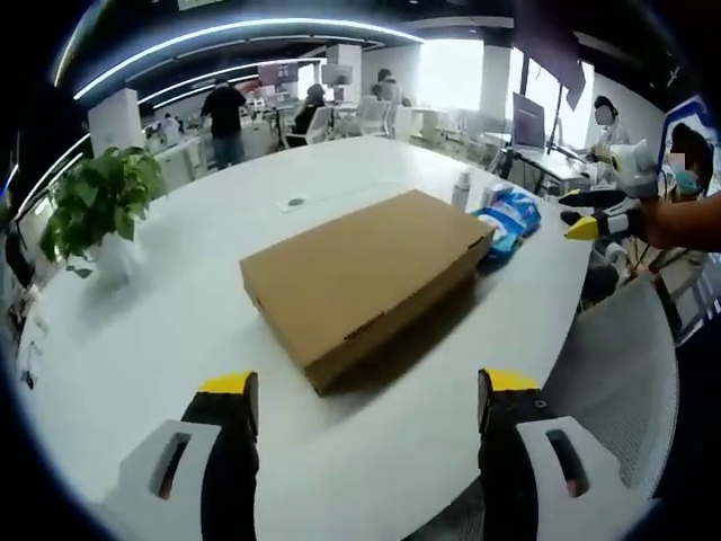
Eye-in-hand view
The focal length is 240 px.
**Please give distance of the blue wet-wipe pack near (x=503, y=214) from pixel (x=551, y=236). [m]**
about 0.178 metres

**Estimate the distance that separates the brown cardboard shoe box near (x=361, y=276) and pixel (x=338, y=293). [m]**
about 0.030 metres

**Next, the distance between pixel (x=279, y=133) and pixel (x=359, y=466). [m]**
about 3.703 metres

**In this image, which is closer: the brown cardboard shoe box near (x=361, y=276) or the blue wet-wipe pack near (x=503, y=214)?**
the brown cardboard shoe box

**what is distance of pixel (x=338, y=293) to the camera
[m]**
about 0.214 metres

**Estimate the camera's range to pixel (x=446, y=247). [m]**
about 0.266 metres

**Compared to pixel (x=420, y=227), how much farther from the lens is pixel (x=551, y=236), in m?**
about 0.175 metres

